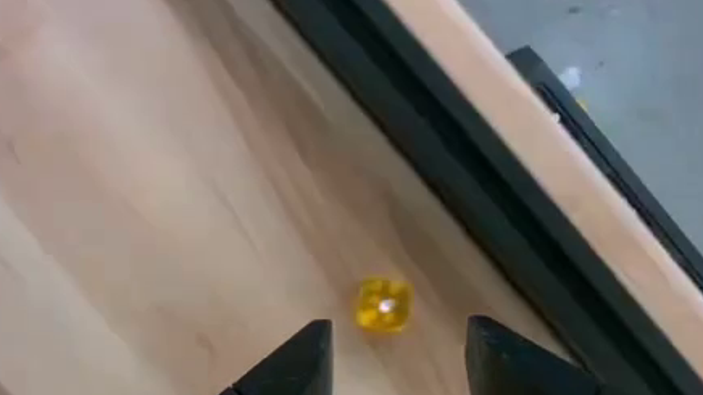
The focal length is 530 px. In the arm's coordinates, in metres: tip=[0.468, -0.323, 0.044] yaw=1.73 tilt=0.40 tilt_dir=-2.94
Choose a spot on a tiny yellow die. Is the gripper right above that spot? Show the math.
Tiny yellow die: at (384, 307)
Going straight down, the gripper lands at: (400, 328)
Gap right in the picture: about -0.004 m
Gap up in the picture: about 0.007 m
Picture right, in the arm's axes = (cos(yaw), sin(yaw)) = (cos(1.73), sin(1.73)) = (-0.159, 0.987)
Picture up, in the arm's axes = (-sin(yaw), cos(yaw)) = (-0.987, -0.159)
Move = gap right * picture right + gap up * picture up = -0.004 * (-0.159, 0.987) + 0.007 * (-0.987, -0.159) = (-0.006, -0.005) m
Target = tip + move = (0.468, -0.323) + (-0.006, -0.005) = (0.462, -0.328) m
Length of the move = sqrt((-0.006)^2 + (-0.005)^2) = 0.008 m
Lined up (within 0.02 m)? 0.008 < 0.02, so yes
